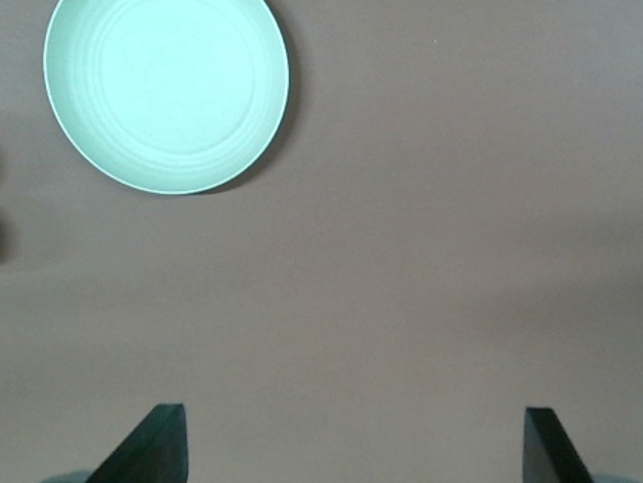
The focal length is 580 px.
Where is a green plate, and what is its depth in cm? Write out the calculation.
Position in the image: (166, 73)
Edge pixels: (45, 69), (288, 69)
Size in pixels = 288 - 45 = 243 px
True size: about 22.2 cm
Depth = focal length * true size / size in pixels = 580 * 22.2 / 243 = 53.0 cm
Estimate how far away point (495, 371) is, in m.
0.61
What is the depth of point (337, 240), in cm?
58.6
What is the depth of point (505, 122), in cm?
56.8
